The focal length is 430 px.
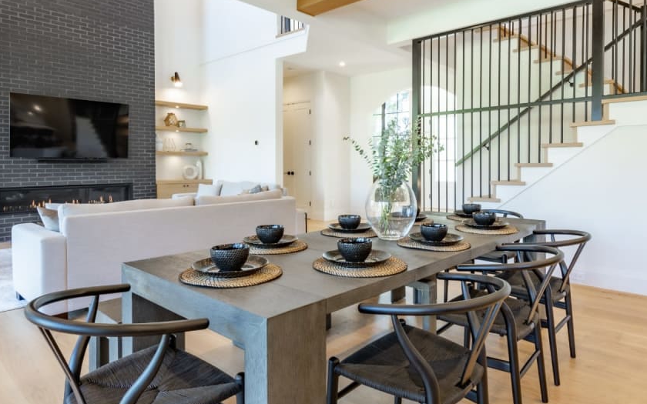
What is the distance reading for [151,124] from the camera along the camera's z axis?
23.4 feet

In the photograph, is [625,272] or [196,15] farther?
[196,15]

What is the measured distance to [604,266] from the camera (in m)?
3.67

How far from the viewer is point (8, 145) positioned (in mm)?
5793

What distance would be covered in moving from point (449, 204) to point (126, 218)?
191 inches

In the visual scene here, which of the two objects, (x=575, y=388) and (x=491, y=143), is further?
(x=491, y=143)

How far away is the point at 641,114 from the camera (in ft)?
11.3

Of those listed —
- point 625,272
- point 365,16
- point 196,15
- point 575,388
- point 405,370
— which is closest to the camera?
point 405,370

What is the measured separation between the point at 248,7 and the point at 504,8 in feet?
13.6

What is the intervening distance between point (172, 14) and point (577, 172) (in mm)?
7011

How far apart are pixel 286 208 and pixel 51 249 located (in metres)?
2.01

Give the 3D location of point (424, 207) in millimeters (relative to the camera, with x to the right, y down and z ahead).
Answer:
(1462, 67, 6177)

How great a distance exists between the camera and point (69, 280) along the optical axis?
3.05 m

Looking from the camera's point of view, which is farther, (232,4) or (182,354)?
(232,4)

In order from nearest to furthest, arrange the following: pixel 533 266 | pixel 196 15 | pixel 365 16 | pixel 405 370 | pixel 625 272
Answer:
pixel 405 370 < pixel 533 266 < pixel 625 272 < pixel 365 16 < pixel 196 15

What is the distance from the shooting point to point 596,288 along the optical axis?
3654 mm

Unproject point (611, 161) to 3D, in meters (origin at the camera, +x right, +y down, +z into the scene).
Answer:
(2.46, -0.35, 3.61)

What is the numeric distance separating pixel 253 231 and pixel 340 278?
279cm

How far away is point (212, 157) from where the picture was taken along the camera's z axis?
783 cm

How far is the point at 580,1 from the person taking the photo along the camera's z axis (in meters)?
3.82

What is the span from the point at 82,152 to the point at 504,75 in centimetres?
611

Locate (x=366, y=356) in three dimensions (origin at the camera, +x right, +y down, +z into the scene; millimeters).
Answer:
(146, 518, 1485)

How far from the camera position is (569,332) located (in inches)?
94.3
